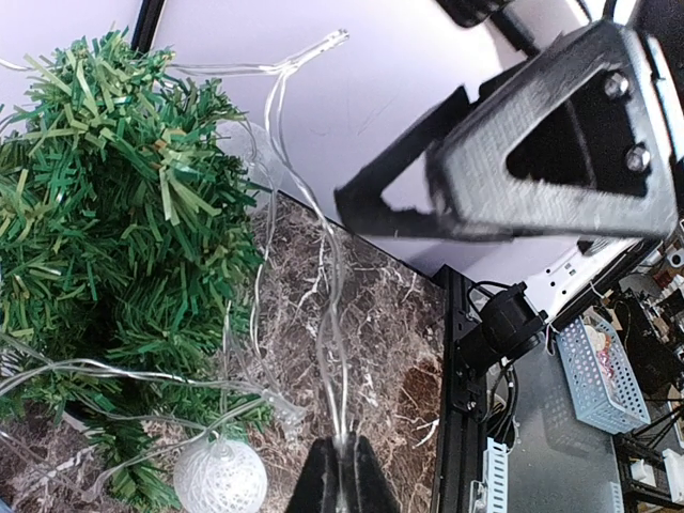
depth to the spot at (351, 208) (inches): 5
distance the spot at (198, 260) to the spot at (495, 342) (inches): 17
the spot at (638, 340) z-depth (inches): 95
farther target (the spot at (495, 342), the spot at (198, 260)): spot at (495, 342)
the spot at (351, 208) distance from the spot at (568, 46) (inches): 3
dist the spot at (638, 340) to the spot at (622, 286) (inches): 27
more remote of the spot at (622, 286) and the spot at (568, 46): spot at (622, 286)
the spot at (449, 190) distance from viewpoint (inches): 3
